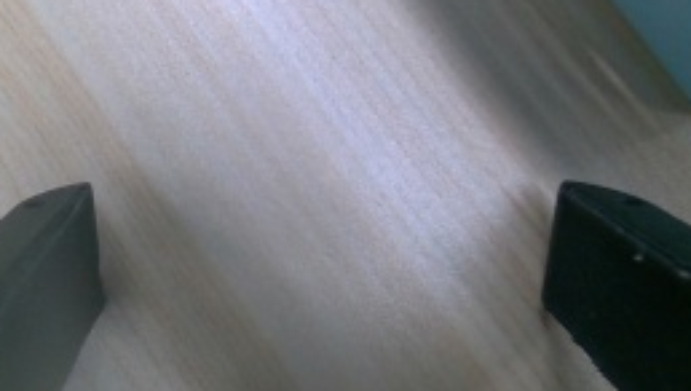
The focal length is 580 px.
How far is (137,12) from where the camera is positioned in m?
0.104

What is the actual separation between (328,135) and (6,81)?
0.061 m

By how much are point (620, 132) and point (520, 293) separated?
3.4 cm

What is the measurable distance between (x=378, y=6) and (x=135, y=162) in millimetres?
53

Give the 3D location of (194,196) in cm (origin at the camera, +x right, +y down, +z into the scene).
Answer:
(-2.8, 0.0, 10.3)

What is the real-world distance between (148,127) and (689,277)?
8.4cm

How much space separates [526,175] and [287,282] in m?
0.047

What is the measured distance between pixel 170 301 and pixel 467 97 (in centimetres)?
6.5

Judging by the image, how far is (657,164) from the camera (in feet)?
0.370

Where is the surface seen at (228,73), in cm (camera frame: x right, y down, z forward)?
(-2.2, -2.3, 10.5)

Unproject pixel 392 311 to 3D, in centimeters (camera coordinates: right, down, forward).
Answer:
(0.8, 2.1, 10.6)

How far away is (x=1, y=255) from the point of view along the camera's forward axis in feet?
0.216

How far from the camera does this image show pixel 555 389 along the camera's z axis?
0.355 feet

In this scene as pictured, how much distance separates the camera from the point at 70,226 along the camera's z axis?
3.01 inches

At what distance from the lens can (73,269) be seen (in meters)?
0.077

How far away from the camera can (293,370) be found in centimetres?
10.4

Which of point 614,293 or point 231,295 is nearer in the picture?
point 614,293

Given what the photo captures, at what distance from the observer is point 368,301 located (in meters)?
0.106

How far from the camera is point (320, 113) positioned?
0.349ft

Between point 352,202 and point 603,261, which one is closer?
point 603,261
